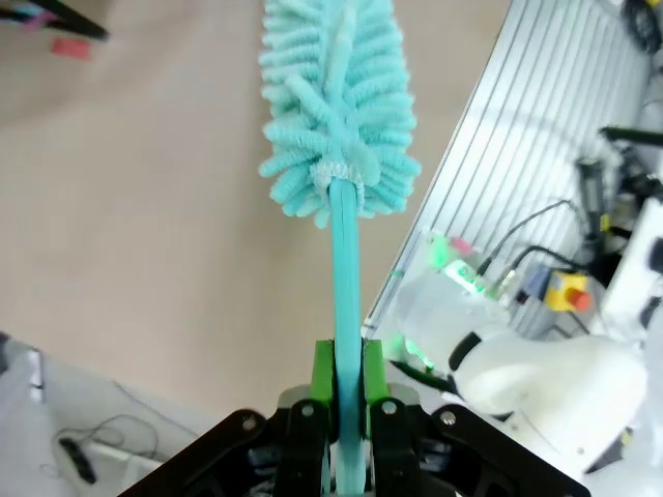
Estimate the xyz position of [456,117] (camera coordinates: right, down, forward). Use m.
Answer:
(0.137, -0.158, 0.399)

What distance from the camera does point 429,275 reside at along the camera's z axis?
0.602 m

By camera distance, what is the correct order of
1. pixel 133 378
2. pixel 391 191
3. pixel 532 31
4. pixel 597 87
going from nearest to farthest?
pixel 391 191
pixel 133 378
pixel 532 31
pixel 597 87

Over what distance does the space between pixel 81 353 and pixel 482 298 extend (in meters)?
0.569

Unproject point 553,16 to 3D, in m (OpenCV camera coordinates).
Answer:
(0.398, -0.440, 0.508)

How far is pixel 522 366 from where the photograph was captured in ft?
1.223

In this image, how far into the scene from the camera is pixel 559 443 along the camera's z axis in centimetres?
28.1

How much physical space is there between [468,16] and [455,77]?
83 mm

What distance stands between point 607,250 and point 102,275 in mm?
901

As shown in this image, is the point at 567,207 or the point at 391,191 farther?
the point at 567,207

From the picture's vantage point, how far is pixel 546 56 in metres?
0.533

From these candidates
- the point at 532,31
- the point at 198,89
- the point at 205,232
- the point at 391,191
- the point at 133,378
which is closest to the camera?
the point at 391,191

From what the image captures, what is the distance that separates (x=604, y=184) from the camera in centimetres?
59.9

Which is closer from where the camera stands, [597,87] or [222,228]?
[222,228]

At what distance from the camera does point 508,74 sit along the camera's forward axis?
1.750 feet

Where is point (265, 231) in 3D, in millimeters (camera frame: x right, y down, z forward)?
(-77, -25, 399)

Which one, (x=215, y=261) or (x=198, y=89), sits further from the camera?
(x=215, y=261)

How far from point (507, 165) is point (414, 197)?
10.82 inches

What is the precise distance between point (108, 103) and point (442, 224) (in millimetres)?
508

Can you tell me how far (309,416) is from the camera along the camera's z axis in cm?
10.3

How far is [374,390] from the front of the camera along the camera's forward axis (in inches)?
4.49

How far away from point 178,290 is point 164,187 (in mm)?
117

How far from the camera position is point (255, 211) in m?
0.389
